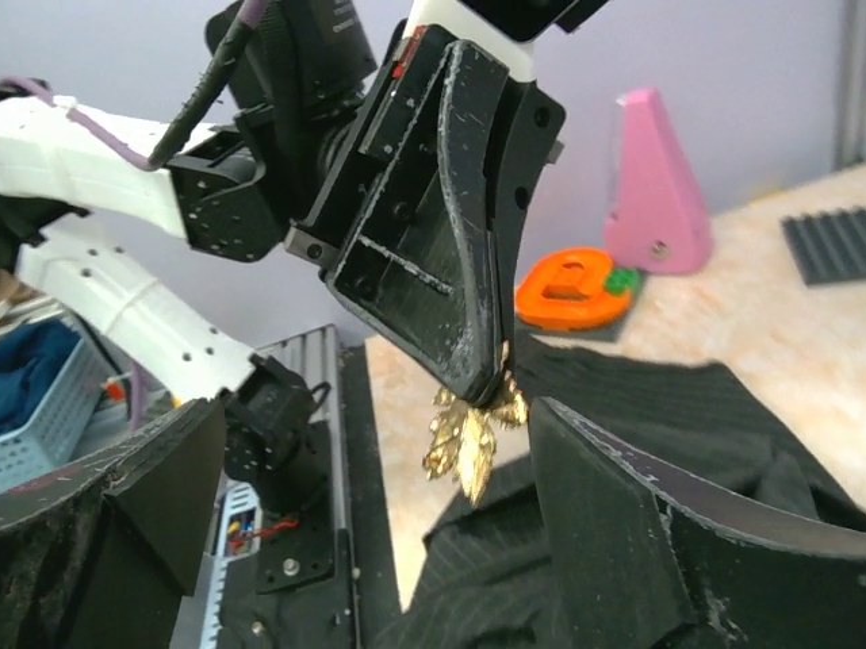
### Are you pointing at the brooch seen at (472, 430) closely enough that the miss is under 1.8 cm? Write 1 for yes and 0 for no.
0

